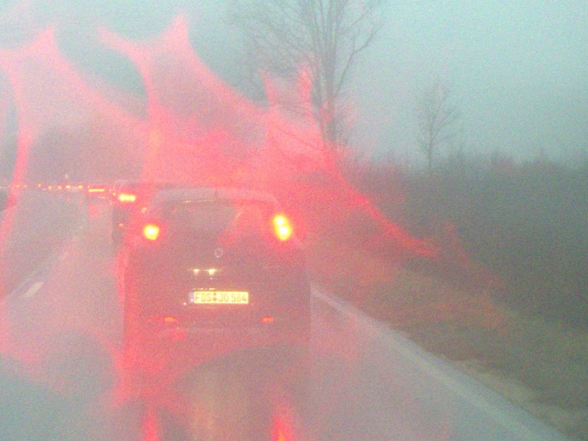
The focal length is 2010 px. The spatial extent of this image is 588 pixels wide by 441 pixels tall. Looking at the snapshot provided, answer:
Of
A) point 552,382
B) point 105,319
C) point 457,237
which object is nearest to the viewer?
point 552,382

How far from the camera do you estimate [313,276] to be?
1675 cm

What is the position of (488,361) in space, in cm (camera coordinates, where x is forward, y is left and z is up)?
(1718, -166, -119)

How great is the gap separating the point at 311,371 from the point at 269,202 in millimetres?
1452

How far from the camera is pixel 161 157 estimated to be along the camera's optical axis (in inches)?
1709

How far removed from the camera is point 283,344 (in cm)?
1681

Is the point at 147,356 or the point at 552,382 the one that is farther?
the point at 147,356

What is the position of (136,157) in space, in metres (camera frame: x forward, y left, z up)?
(43.32, 3.41, 1.36)

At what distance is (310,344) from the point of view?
1668cm

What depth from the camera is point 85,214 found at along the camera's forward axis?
142 feet

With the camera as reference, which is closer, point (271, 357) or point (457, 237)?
point (271, 357)

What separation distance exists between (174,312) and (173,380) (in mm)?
568

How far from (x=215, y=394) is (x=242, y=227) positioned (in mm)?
1408

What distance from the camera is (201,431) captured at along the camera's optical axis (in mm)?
16751

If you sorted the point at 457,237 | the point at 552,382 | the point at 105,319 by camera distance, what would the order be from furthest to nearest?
the point at 457,237 → the point at 105,319 → the point at 552,382

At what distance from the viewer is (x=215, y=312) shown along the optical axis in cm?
1676

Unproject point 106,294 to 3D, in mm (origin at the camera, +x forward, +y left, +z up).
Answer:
(16718, 1564, -617)

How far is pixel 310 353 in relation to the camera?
55.0 ft

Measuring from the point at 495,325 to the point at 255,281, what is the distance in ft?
12.0

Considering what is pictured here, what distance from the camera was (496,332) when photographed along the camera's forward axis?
19.5 meters

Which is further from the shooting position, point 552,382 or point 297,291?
point 297,291

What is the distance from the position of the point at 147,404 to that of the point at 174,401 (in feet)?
0.95

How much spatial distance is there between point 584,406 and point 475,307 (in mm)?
8896
